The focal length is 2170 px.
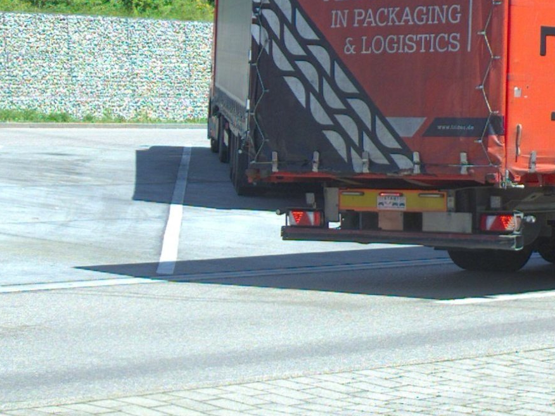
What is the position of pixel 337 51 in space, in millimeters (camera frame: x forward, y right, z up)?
(17071, 469, 1221)

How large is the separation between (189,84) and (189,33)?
1334 millimetres

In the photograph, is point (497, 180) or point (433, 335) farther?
point (497, 180)

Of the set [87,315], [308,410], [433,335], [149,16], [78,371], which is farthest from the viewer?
[149,16]

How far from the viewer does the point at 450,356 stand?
42.1 feet

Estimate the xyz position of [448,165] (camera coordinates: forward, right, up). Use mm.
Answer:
(16429, 1287, 320)

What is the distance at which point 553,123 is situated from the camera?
54.6 feet

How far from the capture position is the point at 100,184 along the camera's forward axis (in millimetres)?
29902

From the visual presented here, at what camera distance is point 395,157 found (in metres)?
16.7

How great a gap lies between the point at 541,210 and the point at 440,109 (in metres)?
1.90

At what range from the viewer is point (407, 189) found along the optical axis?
1782 cm

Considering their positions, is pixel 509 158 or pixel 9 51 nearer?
pixel 509 158

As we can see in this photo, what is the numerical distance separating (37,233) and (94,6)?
33.5 meters

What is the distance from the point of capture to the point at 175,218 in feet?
82.5

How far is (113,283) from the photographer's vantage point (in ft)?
59.3

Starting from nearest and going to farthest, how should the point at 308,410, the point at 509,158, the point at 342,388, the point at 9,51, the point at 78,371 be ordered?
1. the point at 308,410
2. the point at 342,388
3. the point at 78,371
4. the point at 509,158
5. the point at 9,51

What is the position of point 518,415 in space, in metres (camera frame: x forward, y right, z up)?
(9.74, 1.07, -0.92)

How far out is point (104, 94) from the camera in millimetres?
53178

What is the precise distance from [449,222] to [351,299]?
0.96 meters

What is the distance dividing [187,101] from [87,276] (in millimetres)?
36624

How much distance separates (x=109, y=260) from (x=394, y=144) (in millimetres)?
4042

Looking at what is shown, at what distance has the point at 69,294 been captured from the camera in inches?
668

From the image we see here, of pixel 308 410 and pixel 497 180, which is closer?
pixel 308 410
